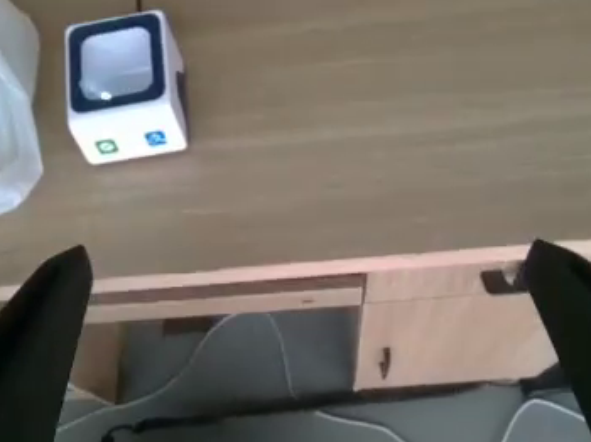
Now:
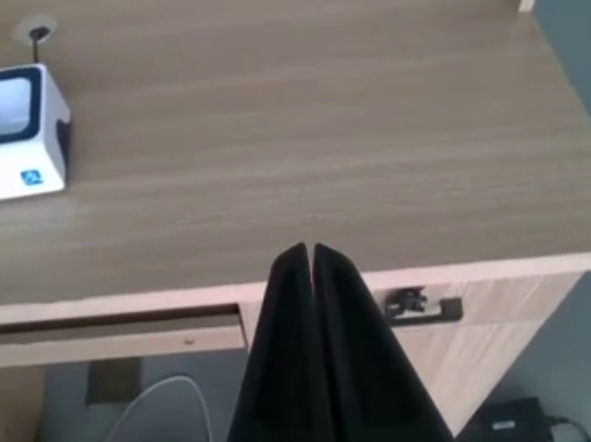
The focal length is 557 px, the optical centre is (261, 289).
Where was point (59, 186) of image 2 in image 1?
[182, 146]
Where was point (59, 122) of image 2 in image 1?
[178, 74]
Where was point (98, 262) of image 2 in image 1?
[229, 230]
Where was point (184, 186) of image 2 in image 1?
[311, 145]
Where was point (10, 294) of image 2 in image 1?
[144, 263]
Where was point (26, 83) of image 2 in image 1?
[144, 33]
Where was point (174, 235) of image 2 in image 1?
[306, 201]
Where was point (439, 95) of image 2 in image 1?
[589, 35]
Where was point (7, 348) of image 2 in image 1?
[129, 307]
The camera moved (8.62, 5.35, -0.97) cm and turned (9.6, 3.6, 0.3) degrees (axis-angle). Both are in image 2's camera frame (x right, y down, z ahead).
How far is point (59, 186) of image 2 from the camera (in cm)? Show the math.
Same point in image 1: (182, 146)
Lens distortion: small
With the camera's turn undone = (182, 146) rotated by (-9.6, -3.6, -0.3) degrees = (148, 242)
Disparity in x = 148 - 59 = 89 px
Pixels from centre = 148 - 261 = -113 px
Depth = (focal length * move right - pixels from centre * move ahead) / disparity = (557 * 8.62 - (-113) * (-0.97)) / 89 = (4801.34 - 109.61) / 89 = 4691.73 / 89 = 52.7 cm
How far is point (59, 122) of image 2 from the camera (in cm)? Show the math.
Same point in image 1: (178, 74)
Lens distortion: small
With the camera's turn undone = (178, 74) rotated by (-9.6, -3.6, -0.3) degrees = (146, 174)
Disparity in x = 146 - 59 = 87 px
Pixels from centre = 146 - 261 = -115 px
Depth = (focal length * move right - pixels from centre * move ahead) / disparity = (557 * 8.62 - (-115) * (-0.97)) / 87 = (4801.34 - 111.55) / 87 = 4689.79 / 87 = 53.9 cm
